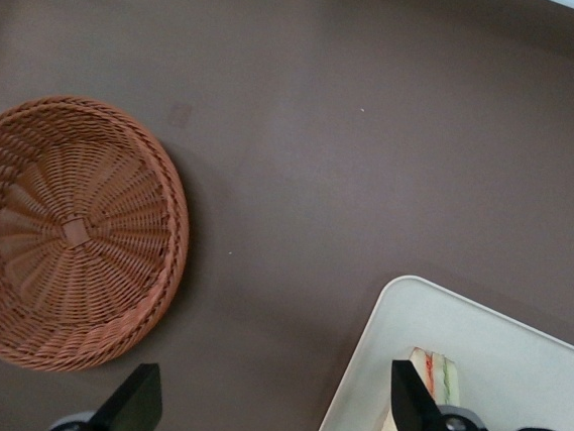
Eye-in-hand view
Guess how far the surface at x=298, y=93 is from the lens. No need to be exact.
approx. 0.46 m

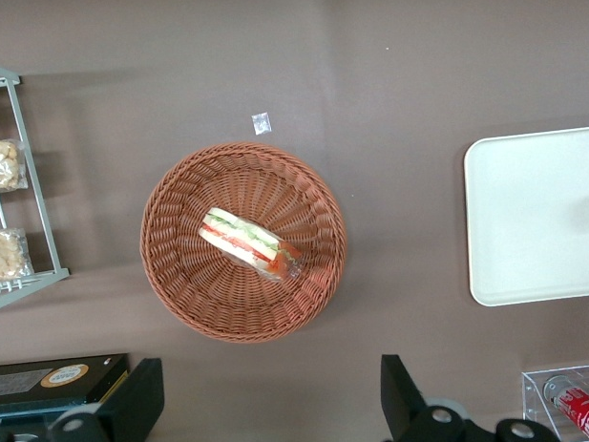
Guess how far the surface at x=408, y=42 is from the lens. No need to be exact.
approx. 0.55 m

